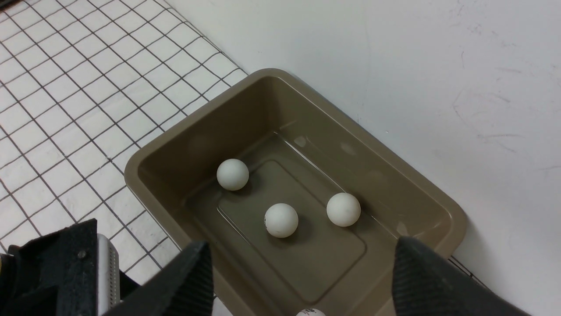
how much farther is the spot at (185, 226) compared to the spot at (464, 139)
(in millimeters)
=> Approximately 74 mm.
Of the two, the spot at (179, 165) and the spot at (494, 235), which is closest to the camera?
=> Going with the spot at (494, 235).
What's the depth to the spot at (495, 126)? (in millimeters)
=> Roughly 312 mm from the viewpoint.
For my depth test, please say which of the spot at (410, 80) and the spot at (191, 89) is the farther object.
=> The farther one is the spot at (191, 89).
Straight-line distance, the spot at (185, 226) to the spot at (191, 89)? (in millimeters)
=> Roughly 275 mm in a straight line.
